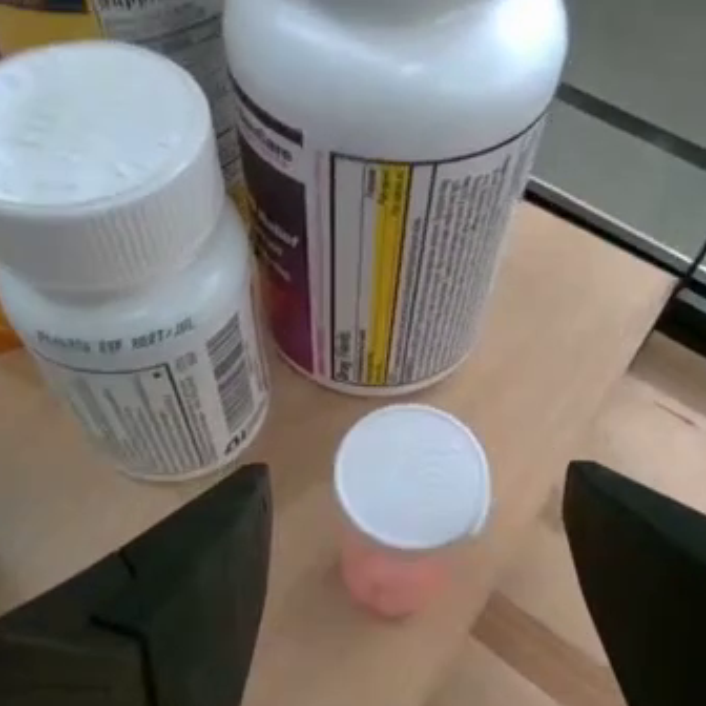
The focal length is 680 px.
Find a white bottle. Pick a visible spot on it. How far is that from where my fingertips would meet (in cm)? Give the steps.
Where the fingertips would meet: at (430, 489), depth ≈ 10.9 cm
White bottle: at (78, 141), depth ≈ 10.8 cm
Ahead = object depth - fingertip depth = 10.8 - 10.9 = -0.1 cm
Right of the fingertips ≈ -5.6 cm
Down from the fingertips ≈ -5.5 cm
Total distance = √(ahead² + right² + down²) = √((-0.1)² + (-5.6)² + (-5.5)²) = 7.8 cm
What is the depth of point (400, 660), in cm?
15.7
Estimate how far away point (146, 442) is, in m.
0.15
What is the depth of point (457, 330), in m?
0.17
